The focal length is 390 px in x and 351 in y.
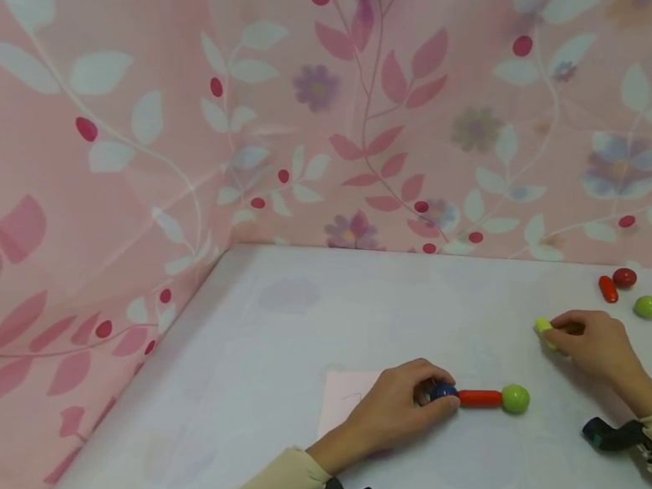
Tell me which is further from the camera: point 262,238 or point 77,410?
point 262,238

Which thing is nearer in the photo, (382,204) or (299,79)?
(299,79)

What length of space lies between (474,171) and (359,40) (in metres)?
0.248

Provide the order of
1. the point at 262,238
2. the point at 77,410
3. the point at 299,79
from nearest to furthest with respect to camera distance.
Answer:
the point at 77,410 → the point at 299,79 → the point at 262,238

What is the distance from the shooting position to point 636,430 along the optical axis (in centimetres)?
35.6

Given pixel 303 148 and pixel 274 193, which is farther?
pixel 274 193

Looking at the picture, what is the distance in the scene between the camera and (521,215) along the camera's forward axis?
0.588 m

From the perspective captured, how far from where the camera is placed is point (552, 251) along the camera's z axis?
24.00 inches

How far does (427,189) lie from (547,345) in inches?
12.50

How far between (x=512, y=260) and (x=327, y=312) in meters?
0.342

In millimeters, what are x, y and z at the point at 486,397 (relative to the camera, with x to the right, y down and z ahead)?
(191, 204, 437)

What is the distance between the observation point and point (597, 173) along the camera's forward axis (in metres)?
0.509

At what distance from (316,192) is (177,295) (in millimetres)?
277

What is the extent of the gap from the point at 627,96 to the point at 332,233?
49.5 centimetres

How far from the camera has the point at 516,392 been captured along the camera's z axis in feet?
1.390

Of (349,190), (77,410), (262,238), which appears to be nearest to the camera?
(77,410)

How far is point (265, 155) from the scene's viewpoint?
654mm

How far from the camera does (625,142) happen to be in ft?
1.549

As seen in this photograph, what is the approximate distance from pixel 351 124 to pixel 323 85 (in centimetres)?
7.6

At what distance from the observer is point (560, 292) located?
56.9 cm

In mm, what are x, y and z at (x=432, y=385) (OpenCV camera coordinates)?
(131, 195, 467)

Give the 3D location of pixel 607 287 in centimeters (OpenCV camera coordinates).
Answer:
(43.6, 7.3, 54.1)

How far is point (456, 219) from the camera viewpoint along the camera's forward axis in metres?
0.631
